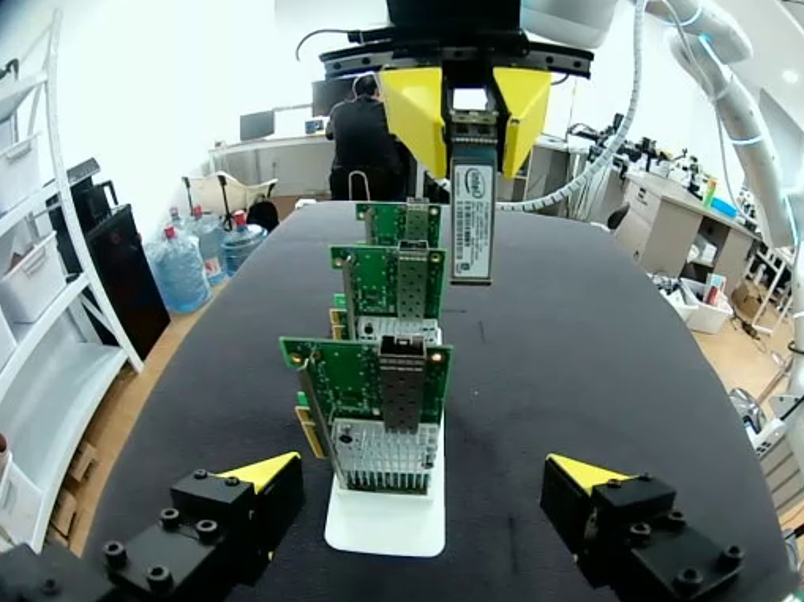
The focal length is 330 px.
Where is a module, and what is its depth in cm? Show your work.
Location: (371, 397)
Edges: (297, 415), (441, 415)
Apparent span = 441 − 297 = 144 px
Real span ≈ 6.4 cm
Distance from the camera = focal length × real span ÷ apparent span = 330 × 6.4 ÷ 144 = 14.7 cm
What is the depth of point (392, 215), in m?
0.24
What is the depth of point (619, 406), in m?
0.29
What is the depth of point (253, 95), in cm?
219.7
